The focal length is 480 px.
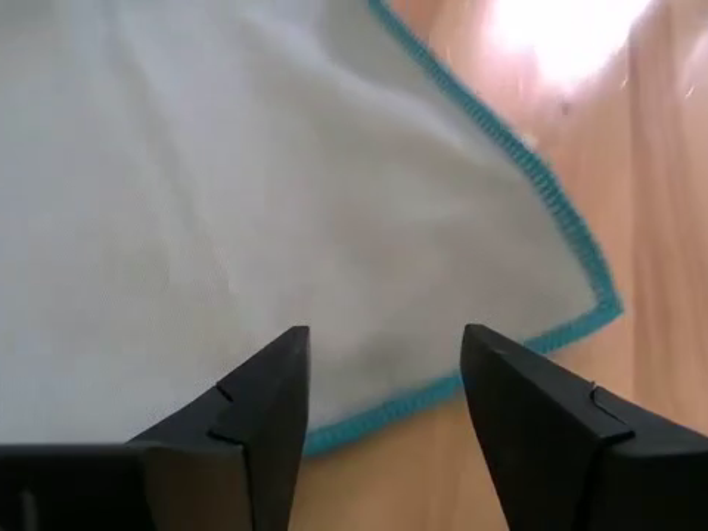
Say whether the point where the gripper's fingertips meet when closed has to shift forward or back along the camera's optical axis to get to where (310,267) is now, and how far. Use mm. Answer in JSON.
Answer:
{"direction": "forward", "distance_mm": 30}

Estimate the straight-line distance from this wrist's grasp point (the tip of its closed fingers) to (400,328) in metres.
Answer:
0.027

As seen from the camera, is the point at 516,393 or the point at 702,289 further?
the point at 702,289

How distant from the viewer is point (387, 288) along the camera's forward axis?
141 mm

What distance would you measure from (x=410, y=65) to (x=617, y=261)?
4.32 inches

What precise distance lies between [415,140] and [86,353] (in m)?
0.126

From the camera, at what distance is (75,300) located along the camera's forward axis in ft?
0.396

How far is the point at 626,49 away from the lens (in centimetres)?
24.0

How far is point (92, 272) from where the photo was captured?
0.411 feet

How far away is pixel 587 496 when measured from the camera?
58mm

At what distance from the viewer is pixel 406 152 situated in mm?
171

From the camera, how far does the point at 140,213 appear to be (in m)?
0.138

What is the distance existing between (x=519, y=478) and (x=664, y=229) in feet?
0.466

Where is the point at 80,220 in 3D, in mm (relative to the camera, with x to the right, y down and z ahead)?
(-78, -13, 132)

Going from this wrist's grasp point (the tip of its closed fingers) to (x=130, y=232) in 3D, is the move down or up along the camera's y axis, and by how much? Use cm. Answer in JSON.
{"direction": "up", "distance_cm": 3.0}

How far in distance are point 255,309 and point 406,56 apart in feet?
0.430

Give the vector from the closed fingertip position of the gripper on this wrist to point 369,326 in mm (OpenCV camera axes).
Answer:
(-2, -3, 24)

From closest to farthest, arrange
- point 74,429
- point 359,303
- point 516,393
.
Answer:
point 516,393 < point 74,429 < point 359,303

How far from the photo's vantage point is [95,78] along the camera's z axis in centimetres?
16.1

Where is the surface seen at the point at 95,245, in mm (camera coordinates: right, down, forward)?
(-72, -5, 130)

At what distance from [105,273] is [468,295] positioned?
0.103m

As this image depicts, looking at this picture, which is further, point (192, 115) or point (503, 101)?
point (503, 101)

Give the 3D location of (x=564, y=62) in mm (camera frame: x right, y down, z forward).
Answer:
(96, -93, 222)

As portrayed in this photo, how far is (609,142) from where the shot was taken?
19.8 centimetres

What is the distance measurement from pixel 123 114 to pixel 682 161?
0.217 meters

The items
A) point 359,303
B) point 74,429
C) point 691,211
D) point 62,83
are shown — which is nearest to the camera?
point 74,429

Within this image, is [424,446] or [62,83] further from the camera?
[62,83]
